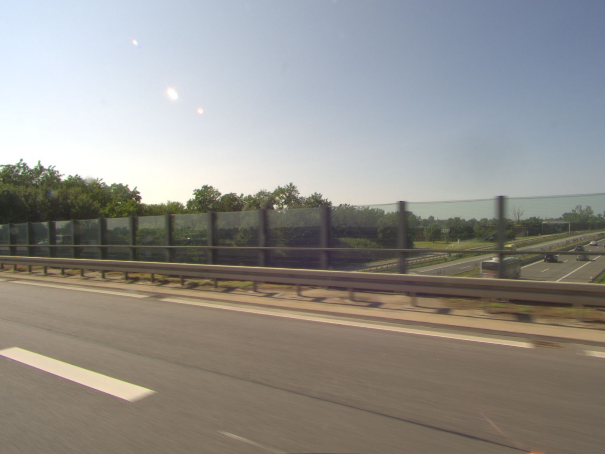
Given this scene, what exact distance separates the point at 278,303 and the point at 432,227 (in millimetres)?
3689

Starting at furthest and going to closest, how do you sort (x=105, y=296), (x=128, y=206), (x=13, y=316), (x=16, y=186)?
(x=128, y=206)
(x=16, y=186)
(x=105, y=296)
(x=13, y=316)

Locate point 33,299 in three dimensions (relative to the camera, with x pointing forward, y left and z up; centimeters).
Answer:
(930, 653, -170)

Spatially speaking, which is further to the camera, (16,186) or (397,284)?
(16,186)

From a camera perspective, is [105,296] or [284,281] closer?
[284,281]

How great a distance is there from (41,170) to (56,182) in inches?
162

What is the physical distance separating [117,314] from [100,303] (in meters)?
1.56

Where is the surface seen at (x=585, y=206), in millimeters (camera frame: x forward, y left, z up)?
(6472, -5104, 353)

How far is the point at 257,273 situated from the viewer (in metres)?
8.78

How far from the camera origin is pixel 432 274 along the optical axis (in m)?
7.93

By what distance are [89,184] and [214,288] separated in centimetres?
6669

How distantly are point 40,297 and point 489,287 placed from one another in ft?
34.0

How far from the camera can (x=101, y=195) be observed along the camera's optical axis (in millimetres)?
71939

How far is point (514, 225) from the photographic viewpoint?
279 inches

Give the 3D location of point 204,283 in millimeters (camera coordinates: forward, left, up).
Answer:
(10327, 2685, -1496)

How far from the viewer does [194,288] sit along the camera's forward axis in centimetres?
1004

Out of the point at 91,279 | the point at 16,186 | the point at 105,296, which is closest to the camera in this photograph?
the point at 105,296

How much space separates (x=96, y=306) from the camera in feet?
27.3

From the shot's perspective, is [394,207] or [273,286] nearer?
[394,207]

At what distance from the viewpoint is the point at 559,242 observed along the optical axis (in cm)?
668

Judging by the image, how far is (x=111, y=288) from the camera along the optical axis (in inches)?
435

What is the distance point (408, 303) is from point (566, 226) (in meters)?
3.19

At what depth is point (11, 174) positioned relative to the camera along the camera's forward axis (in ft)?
195
